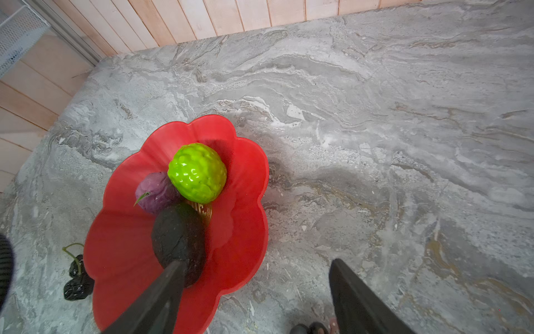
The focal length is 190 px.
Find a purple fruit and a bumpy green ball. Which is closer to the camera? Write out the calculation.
Purple fruit: at (156, 193), depth ~ 24.1 cm
Bumpy green ball: at (197, 168), depth ~ 21.7 cm
Compare the depths: 21.7 < 24.1
Closer to the camera: bumpy green ball
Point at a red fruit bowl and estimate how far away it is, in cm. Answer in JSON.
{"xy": [123, 266], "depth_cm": 23.8}
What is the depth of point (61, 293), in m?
0.28
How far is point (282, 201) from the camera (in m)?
0.24
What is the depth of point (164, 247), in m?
0.20
